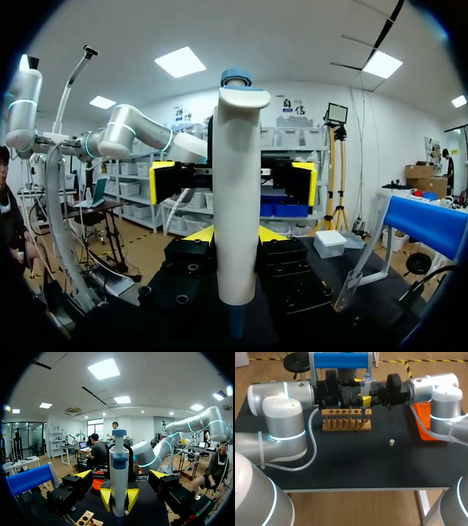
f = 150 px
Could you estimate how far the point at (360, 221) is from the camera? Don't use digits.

One hundred eighty-four centimetres.

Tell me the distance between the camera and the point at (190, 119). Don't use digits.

Two hundred sixty-six centimetres.

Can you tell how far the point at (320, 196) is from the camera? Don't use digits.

Two hundred two centimetres.

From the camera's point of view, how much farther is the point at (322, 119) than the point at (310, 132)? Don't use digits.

Forty-four centimetres.

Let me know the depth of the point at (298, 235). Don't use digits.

One hundred seventy-seven centimetres.

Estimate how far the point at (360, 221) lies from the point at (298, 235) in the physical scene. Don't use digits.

One hundred twenty-six centimetres.

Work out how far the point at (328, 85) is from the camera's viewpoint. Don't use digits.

Two hundred seven centimetres.

